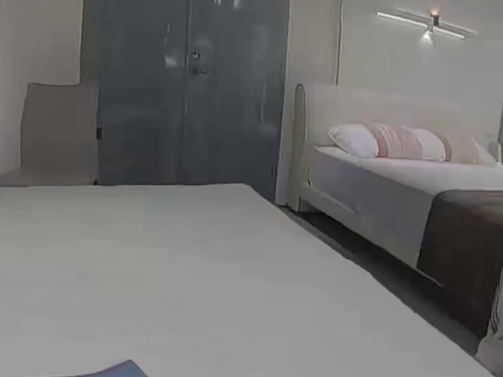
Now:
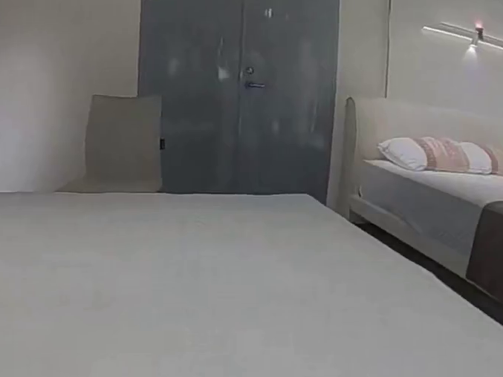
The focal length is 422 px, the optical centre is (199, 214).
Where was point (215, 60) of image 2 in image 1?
[162, 47]
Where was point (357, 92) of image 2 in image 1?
[308, 78]
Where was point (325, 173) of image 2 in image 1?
[274, 161]
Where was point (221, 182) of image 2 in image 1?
[166, 172]
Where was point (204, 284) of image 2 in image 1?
[106, 290]
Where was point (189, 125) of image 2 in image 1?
[133, 113]
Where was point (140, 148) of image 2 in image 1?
[80, 138]
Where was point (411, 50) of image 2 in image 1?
[364, 36]
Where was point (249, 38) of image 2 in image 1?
[195, 24]
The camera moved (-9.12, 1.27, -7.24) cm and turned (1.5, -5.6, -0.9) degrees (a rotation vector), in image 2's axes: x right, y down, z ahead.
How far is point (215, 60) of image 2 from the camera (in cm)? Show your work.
In image 1: (162, 47)
Lens distortion: too large to triangulate
Depth by eye: about 280.7 cm
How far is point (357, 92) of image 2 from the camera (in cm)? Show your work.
In image 1: (308, 78)
Lens distortion: too large to triangulate
Depth by eye: about 297.1 cm
